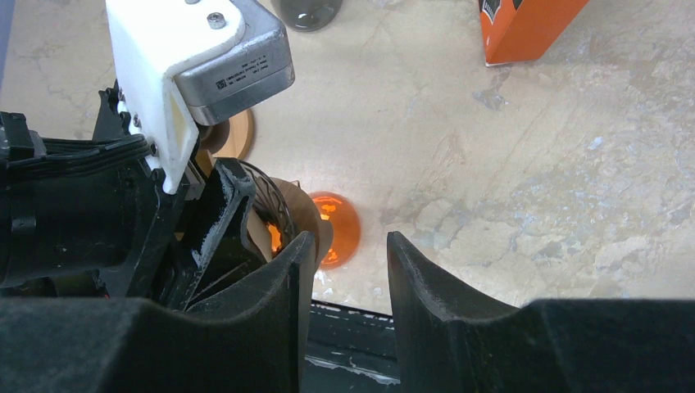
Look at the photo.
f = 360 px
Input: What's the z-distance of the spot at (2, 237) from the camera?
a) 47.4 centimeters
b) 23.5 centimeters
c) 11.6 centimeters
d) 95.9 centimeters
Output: c
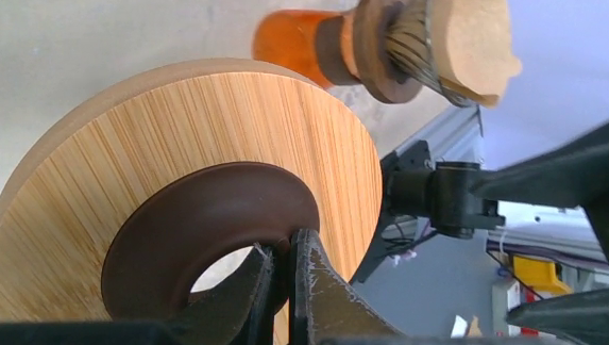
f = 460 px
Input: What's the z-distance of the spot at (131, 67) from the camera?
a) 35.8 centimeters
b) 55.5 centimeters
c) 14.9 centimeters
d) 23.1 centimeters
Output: a
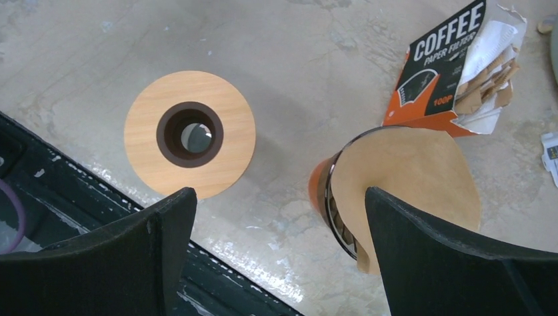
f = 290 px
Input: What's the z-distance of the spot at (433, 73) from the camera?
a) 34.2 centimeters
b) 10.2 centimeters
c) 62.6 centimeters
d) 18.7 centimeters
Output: a
